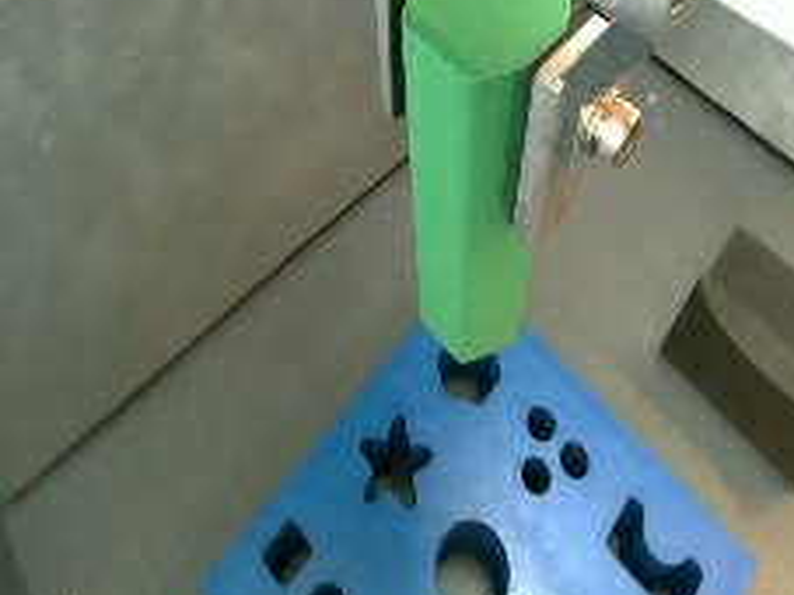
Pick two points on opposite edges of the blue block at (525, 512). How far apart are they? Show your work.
Real size ≈ 26.9 cm
Endpoints: (260, 512), (708, 512)
Apparent size = 708 − 260 = 448 px
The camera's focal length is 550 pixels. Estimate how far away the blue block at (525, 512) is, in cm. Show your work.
Depth = focal length × real size ÷ apparent size = 550 × 26.9 ÷ 448 = 33.0 cm
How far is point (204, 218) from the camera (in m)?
0.413
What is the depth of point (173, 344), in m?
0.407
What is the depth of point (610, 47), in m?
0.107
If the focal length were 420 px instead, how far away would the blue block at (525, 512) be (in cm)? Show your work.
Depth = focal length × real size ÷ apparent size = 420 × 26.9 ÷ 448 = 25.2 cm
